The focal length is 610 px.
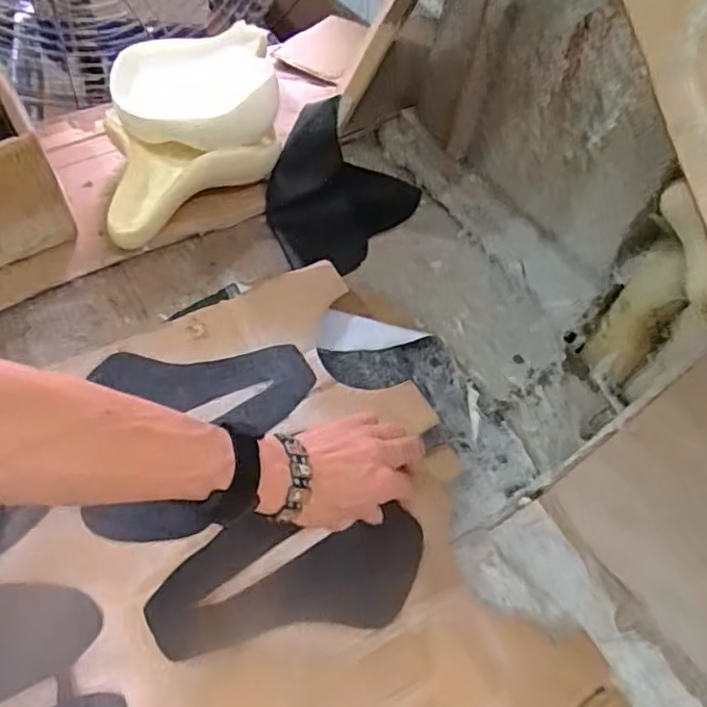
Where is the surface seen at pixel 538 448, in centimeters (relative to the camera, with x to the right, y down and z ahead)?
(18.7, 9.6, 61.0)

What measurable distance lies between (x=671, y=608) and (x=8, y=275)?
73.6cm

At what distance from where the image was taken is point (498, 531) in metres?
0.555

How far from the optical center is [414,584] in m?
0.512

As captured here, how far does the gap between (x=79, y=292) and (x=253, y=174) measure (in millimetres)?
247

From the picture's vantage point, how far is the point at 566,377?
2.199 feet

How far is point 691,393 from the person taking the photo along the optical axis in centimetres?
47.0

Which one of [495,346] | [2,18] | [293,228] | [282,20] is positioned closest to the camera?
[495,346]

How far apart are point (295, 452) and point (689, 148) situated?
30.8cm

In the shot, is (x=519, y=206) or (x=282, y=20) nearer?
(x=519, y=206)

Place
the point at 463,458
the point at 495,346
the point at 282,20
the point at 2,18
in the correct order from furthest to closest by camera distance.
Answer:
1. the point at 282,20
2. the point at 2,18
3. the point at 495,346
4. the point at 463,458

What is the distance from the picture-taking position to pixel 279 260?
72.8cm

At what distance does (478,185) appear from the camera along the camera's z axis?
2.492ft

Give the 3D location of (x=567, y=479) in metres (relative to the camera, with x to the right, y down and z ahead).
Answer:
(0.197, 0.116, 0.556)

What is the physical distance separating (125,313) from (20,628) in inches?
12.21

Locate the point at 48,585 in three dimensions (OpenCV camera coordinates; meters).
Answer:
(-0.253, 0.193, 0.499)

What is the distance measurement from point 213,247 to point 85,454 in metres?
0.428

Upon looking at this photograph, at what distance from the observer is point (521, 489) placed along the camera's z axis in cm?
57.8

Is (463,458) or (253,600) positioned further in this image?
(463,458)

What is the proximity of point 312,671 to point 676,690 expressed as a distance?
11.93 inches

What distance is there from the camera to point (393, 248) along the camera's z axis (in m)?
0.748

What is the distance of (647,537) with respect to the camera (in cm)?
51.8

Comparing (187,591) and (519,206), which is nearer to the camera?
(187,591)
